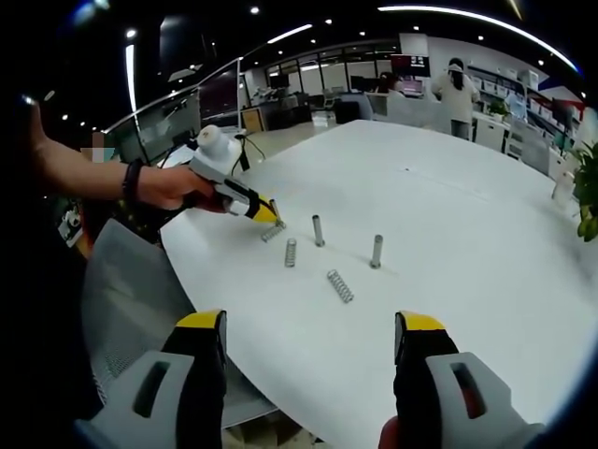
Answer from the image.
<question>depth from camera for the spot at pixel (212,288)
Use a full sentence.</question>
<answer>In camera coordinates, the spot at pixel (212,288) has a depth of 29.7 cm.</answer>
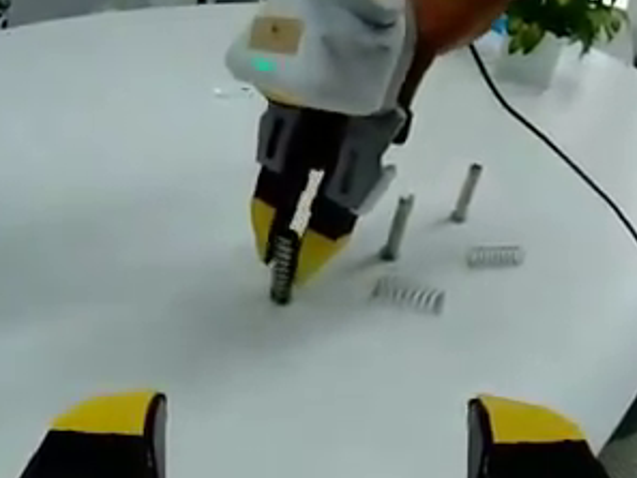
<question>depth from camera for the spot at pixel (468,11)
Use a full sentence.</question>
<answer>In camera coordinates, the spot at pixel (468,11) has a depth of 21.2 cm.</answer>
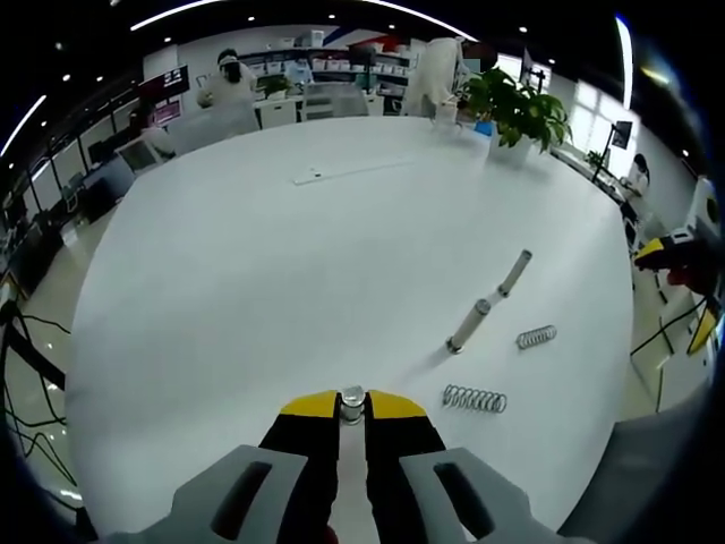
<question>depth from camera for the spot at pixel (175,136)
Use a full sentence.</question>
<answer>In camera coordinates, the spot at pixel (175,136) has a depth of 66.7 cm.</answer>
